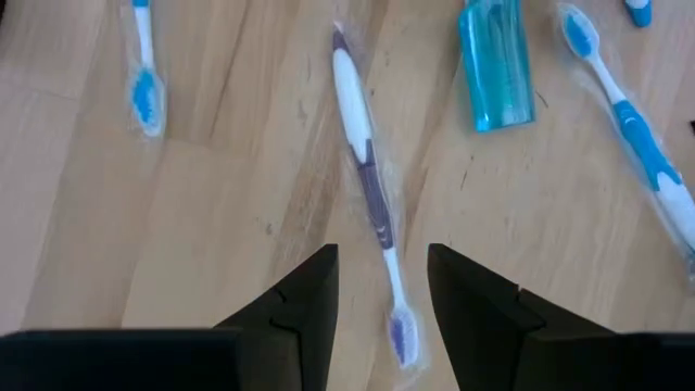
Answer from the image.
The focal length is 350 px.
which one is more distant the point at (569,104) or the point at (504,357)
Answer:
Looks like the point at (569,104).
Which of the point at (604,229) and the point at (4,59) is at the front, depth-wise?
Answer:
The point at (4,59) is nearer.
At what distance from the camera does the point at (230,354) appear in cm?
Answer:
The point at (230,354) sits about 3.5 centimetres away.
What's the range from the camera to the point at (238,192) in cm?
Answer:
Roughly 18.9 centimetres from the viewpoint.
Where along the depth axis is the point at (536,181), counting from the camera in cm?
Answer:
Depth: 20.8 centimetres.
what's the real distance the point at (4,59) to the point at (536,181)
Report lengths in cm.
Answer:
~29.1 centimetres
